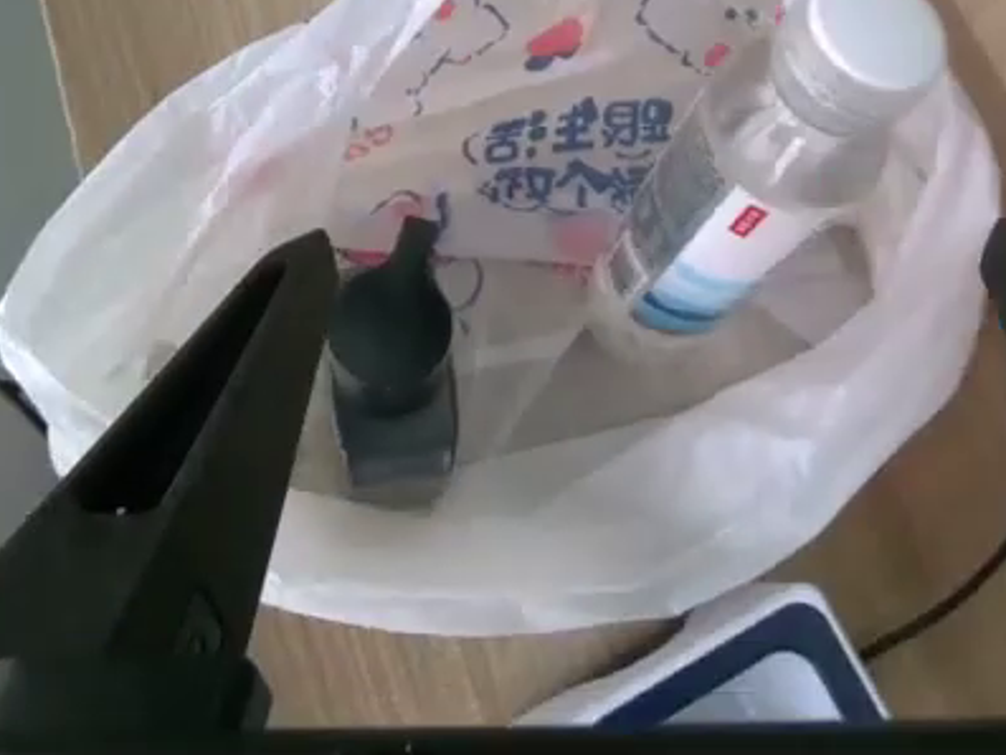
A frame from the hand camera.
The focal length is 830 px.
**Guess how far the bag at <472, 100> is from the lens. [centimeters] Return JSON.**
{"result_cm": 33.6}

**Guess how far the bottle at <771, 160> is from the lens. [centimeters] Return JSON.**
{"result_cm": 23.3}

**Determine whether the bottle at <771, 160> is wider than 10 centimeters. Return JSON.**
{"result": false}

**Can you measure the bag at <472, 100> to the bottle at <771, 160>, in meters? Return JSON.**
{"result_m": 0.149}

